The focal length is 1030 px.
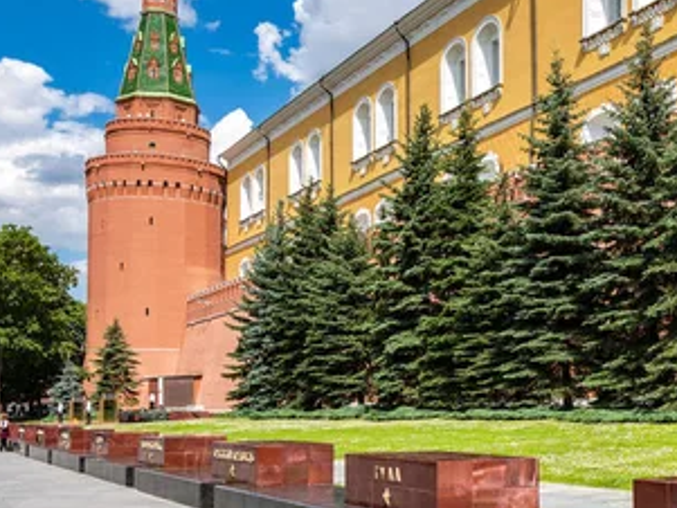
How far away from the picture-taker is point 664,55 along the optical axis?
26.9m

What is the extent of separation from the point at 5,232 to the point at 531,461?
192 feet

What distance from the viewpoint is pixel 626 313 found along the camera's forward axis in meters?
19.2

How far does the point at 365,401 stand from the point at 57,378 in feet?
127

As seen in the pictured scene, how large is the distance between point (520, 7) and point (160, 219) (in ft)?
98.4

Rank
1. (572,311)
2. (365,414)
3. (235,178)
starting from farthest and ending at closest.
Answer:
(235,178) → (365,414) → (572,311)

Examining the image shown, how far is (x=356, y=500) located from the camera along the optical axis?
846cm

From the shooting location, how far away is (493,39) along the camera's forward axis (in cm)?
3624

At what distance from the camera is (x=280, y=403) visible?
116 ft

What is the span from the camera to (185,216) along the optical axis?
59.3m

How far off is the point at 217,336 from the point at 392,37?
18.1m

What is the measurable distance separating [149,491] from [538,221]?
11689 millimetres

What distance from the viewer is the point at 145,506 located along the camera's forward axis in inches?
481

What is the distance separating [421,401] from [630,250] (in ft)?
25.5

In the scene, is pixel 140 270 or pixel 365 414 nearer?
pixel 365 414

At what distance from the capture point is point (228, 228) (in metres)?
63.1

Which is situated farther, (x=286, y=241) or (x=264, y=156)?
(x=264, y=156)

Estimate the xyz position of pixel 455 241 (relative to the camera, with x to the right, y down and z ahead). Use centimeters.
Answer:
(305, -32, 2682)

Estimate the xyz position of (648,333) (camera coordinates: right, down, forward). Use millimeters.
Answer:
(5954, 1532, 19331)

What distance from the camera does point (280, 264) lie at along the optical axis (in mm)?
37383

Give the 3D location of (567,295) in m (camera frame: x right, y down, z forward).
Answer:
(4.90, 0.89, 21.75)

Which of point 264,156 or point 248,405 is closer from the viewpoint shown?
point 248,405

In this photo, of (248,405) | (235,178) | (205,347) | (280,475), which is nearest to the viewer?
(280,475)
